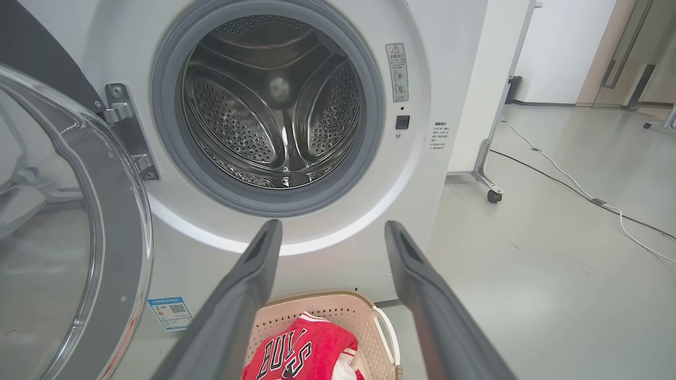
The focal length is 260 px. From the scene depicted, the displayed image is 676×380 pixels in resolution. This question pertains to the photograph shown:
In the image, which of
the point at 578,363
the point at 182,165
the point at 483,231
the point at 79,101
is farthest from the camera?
the point at 483,231

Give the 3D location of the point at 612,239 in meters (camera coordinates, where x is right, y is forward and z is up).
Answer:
(0.973, 0.881, -0.191)

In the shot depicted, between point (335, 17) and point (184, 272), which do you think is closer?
point (335, 17)

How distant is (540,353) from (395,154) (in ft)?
1.785

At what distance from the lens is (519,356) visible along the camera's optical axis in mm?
533

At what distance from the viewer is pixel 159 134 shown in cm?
34.7

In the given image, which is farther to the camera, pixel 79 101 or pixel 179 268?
pixel 179 268

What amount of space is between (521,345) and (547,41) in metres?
3.199

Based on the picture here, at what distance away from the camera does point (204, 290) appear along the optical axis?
1.574 feet

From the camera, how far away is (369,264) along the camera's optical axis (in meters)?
0.527

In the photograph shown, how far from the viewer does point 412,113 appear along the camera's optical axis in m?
0.394

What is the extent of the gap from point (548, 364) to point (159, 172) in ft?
2.670

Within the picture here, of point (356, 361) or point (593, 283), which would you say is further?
point (593, 283)

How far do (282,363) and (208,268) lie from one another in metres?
0.201

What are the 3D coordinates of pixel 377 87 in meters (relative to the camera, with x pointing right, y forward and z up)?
(0.053, 0.364, 0.138)

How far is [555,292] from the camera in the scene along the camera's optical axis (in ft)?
2.239

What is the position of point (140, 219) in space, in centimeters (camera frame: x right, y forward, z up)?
(-18.8, 24.0, -3.2)

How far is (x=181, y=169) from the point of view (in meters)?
0.373

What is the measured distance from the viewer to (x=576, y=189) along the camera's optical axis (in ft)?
3.944

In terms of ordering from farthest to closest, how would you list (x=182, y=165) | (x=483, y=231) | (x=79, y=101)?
(x=483, y=231) > (x=182, y=165) > (x=79, y=101)

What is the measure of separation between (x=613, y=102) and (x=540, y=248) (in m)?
3.614

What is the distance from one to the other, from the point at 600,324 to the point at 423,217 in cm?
56.3

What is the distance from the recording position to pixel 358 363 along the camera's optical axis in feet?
1.568
